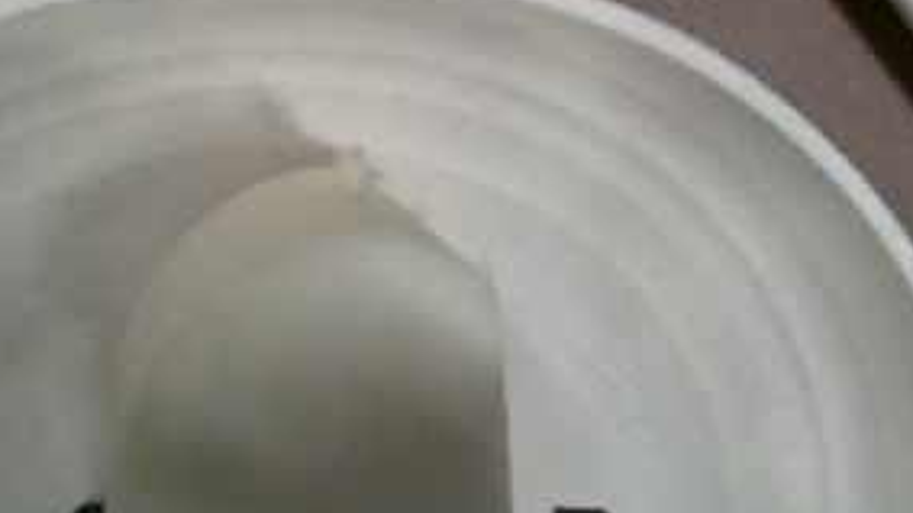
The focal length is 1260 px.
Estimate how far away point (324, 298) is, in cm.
12.7
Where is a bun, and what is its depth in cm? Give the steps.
Location: (311, 504)
Endpoints: (105, 478), (508, 455)
Size in the image = √((508 − 105)² + (478 − 455)²) = 404 px
Physical size ≈ 4.2 cm
Distance = focal length × physical size ÷ size in the image = 1260 × 4.2 ÷ 404 = 13.1 cm
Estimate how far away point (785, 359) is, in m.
0.172
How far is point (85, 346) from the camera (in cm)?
15.4
